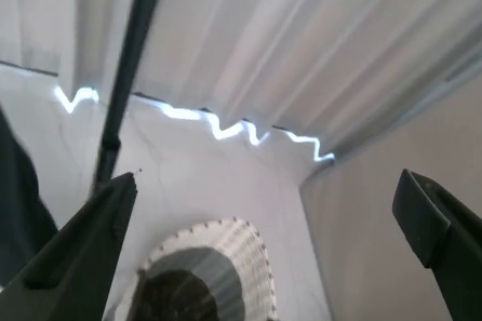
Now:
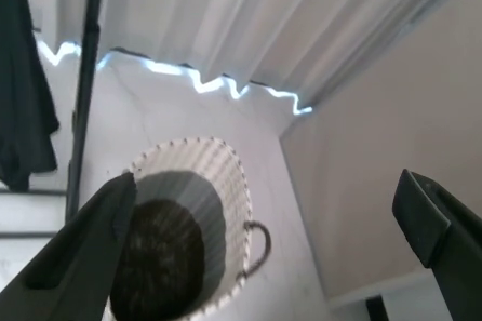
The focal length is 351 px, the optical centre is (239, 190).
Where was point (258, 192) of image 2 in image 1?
[274, 250]
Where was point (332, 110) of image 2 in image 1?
[357, 166]
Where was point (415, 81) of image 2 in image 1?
[452, 150]
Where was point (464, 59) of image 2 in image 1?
out of view
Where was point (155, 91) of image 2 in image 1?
[172, 139]
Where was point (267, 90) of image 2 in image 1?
[287, 134]
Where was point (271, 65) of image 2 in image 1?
[294, 113]
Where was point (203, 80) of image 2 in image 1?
[222, 126]
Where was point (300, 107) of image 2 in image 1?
[322, 153]
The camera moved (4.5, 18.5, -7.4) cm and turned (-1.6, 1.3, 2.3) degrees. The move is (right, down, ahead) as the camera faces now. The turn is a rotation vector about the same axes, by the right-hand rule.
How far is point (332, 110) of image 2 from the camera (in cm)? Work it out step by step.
Match in image 1: (357, 166)
Lens distortion: small
Without the rotation = (357, 166) rotated by (1.6, -1.3, -2.3) degrees = (347, 152)
Disparity in y = 152 - 110 = 42 px
Pixels from centre = 152 - 190 = -38 px
Depth = (focal length * move down - pixels from centre * move ahead) / disparity = (351 * 18.5 - (-38) * (-7.4)) / 42 = (6493.5 - 281.2) / 42 = 6212.3 / 42 = 147.9 cm
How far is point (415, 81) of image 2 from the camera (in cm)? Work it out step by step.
Match in image 1: (452, 150)
Lens distortion: small
Without the rotation = (452, 150) rotated by (1.6, -1.3, -2.3) degrees = (440, 132)
Disparity in y = 132 - 81 = 51 px
Pixels from centre = 132 - 190 = -58 px
Depth = (focal length * move down - pixels from centre * move ahead) / disparity = (351 * 18.5 - (-58) * (-7.4)) / 51 = (6493.5 - 429.2) / 51 = 6064.3 / 51 = 118.9 cm
